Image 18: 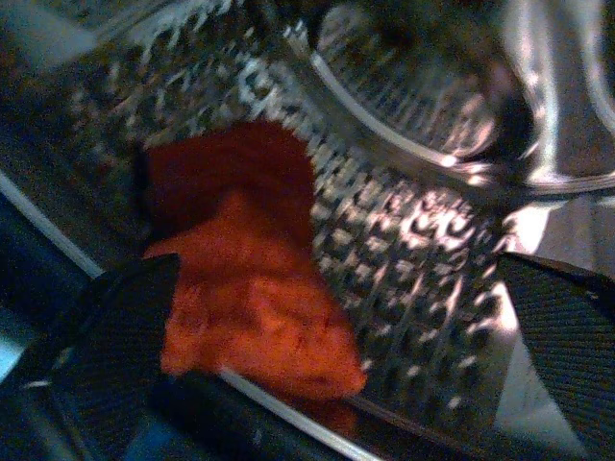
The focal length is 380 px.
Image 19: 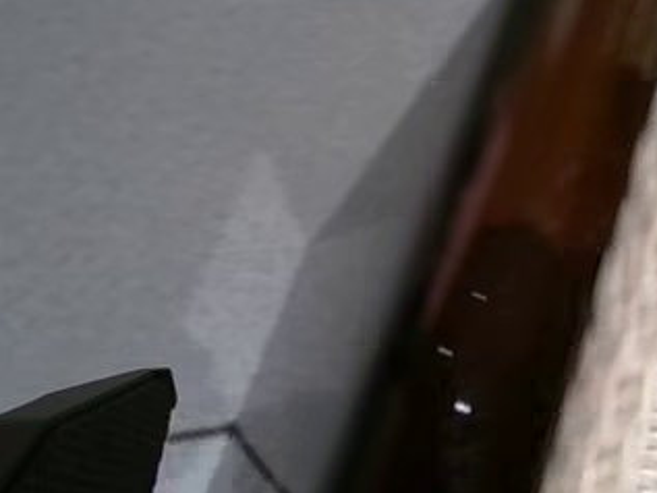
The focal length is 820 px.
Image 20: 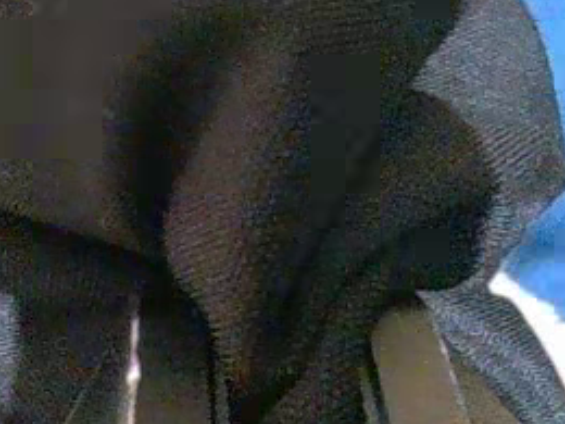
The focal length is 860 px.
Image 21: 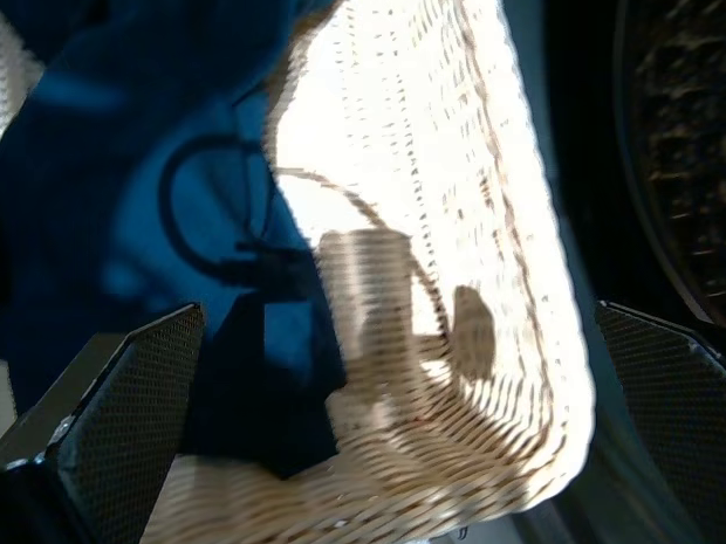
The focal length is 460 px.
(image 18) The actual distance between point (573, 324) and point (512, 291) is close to 1 in.
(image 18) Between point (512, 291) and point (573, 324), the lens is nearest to point (573, 324).
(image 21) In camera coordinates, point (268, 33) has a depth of 8 in.
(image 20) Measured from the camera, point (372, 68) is 4 in away.
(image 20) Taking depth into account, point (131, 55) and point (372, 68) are 1 in apart.
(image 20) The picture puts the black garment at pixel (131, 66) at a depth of 3 in.
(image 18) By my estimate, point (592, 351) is 3 in from the camera.
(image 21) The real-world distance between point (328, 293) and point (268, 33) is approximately 5 in.
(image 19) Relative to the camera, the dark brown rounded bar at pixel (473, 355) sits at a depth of 7 in.
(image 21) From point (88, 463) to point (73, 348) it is 6 in.
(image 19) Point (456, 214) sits 8 in from the camera.
